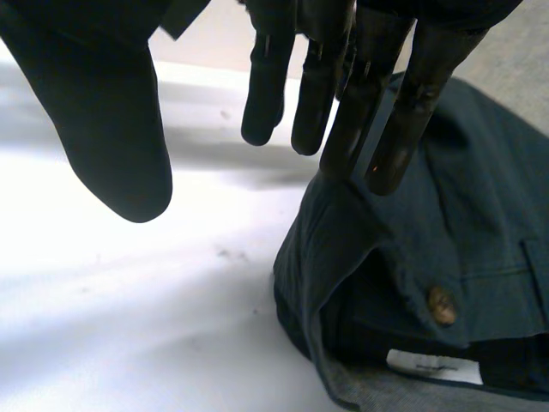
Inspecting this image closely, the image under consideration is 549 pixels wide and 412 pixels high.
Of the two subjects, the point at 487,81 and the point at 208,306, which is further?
the point at 487,81

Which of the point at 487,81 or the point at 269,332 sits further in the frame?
the point at 487,81

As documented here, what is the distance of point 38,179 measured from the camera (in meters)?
0.404

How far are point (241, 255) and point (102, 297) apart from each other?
0.479 ft

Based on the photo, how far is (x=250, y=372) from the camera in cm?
29.3

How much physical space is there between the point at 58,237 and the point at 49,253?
21 millimetres

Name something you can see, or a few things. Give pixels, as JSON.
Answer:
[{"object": "shorts", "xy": [446, 233]}, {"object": "white label", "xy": [433, 365]}, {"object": "brown button", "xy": [442, 304]}]

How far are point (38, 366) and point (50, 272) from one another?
0.294 feet

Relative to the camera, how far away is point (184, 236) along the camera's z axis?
0.388 meters

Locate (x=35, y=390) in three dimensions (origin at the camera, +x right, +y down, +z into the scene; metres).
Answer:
(-0.183, 0.146, 0.260)

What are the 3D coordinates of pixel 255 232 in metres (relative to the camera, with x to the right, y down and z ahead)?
(-0.020, 0.035, 0.415)

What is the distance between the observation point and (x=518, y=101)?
668 millimetres

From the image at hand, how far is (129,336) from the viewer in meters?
0.300

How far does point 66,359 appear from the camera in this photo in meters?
0.279

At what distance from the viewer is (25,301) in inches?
11.98

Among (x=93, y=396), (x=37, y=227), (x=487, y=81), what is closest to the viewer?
(x=93, y=396)

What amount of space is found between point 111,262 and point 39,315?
0.248ft

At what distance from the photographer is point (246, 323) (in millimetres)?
329
